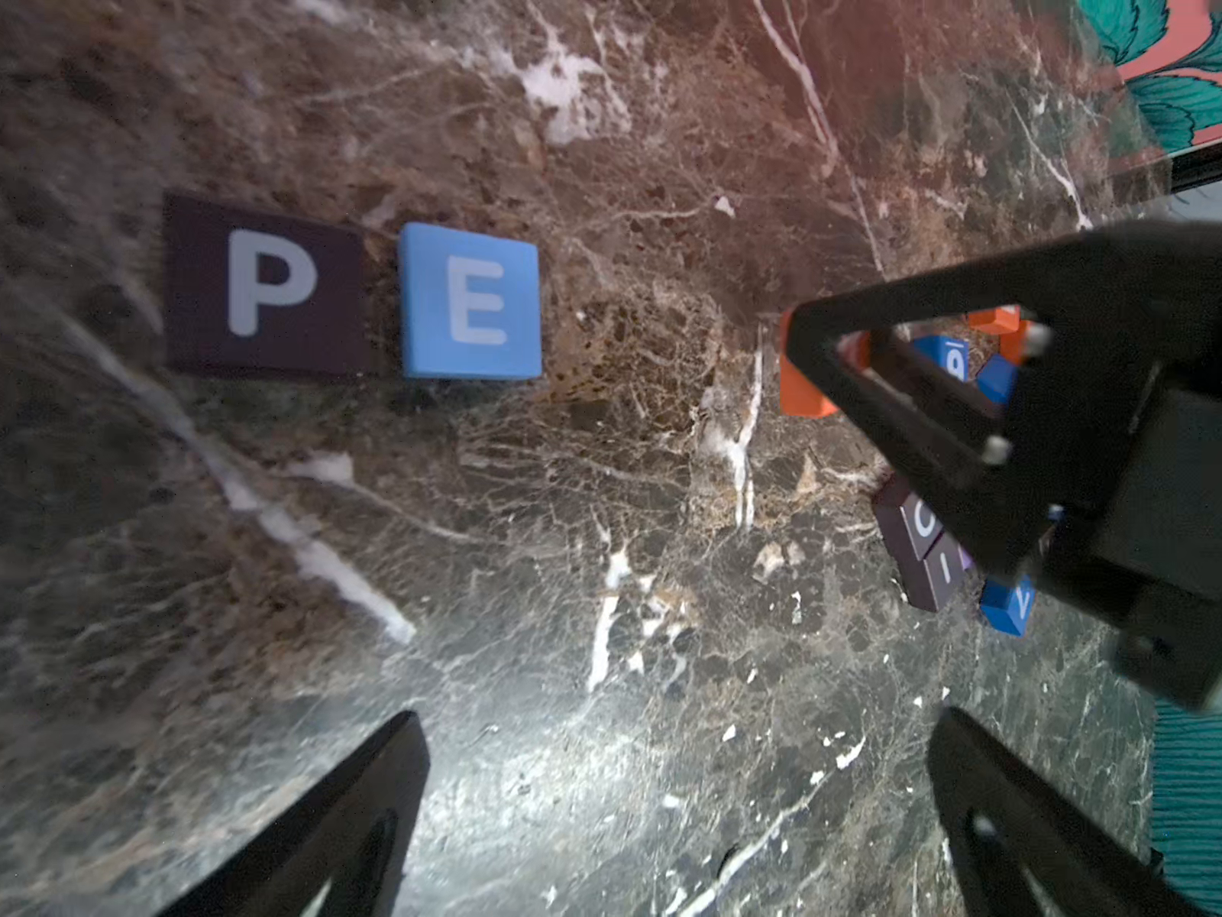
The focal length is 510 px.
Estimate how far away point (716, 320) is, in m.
0.179
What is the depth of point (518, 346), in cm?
12.3
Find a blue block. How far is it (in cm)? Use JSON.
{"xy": [467, 275], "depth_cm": 11.6}
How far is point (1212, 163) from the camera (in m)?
0.577
